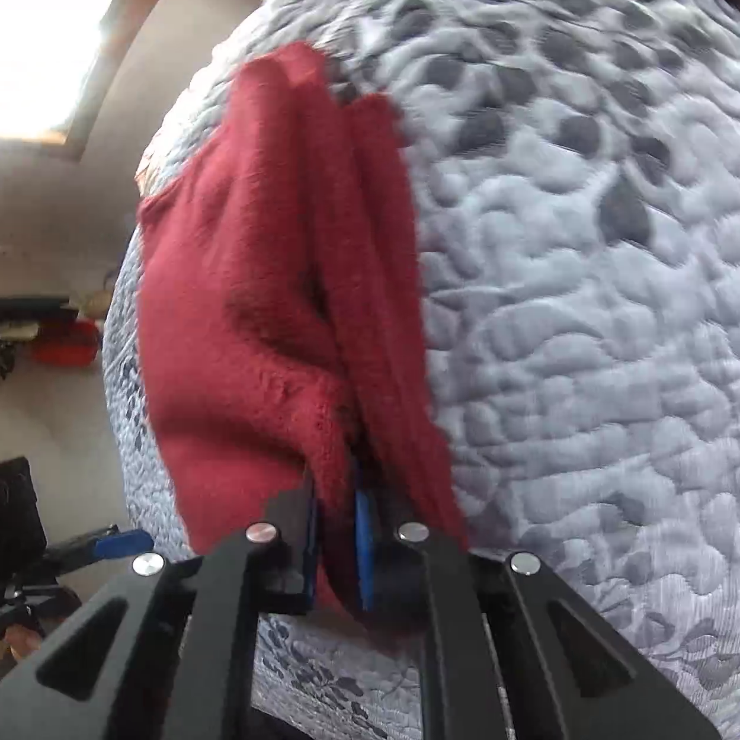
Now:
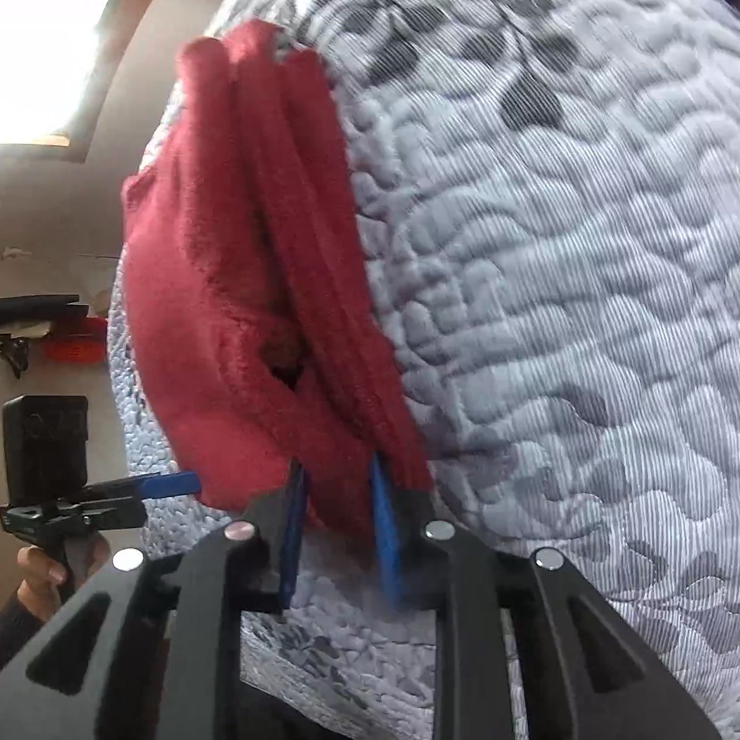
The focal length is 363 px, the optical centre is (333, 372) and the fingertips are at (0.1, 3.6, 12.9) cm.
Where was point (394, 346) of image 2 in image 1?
[451, 438]
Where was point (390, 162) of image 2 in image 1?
[473, 250]
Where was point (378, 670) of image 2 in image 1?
[405, 708]
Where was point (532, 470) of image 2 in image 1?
[578, 562]
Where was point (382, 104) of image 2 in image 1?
[468, 181]
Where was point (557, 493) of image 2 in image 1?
[595, 579]
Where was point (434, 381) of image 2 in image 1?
[492, 480]
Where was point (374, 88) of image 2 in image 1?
[460, 159]
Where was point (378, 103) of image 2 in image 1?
[464, 179]
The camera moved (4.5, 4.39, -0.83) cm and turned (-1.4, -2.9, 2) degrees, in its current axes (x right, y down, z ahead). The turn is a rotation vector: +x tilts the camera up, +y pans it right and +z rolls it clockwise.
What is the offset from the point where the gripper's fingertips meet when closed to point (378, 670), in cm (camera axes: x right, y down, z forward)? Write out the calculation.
In image 1: (405, 708)
Lens distortion: too large to triangulate
Depth by eye ≈ 21.9 cm
Right of the camera ≈ 3.7 cm
Down from the camera ≈ 24.5 cm
Offset = (right, down, depth) − fingertips = (3.7, 24.5, 21.9) − (0.1, 3.6, 12.9) = (3.6, 20.9, 9.0) cm
Would the fingertips close on that exact spot? no
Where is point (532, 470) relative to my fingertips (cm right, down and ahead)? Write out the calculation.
In image 1: (578, 562)
Lens distortion: too large to triangulate
Depth by eye ≈ 13.4 cm
Right of the camera ≈ 8.5 cm
Down from the camera ≈ 4.2 cm
Offset = (right, down, depth) − fingertips = (8.5, 4.2, 13.4) − (0.1, 3.6, 12.9) = (8.4, 0.6, 0.5) cm
Would the fingertips close on that exact spot? no
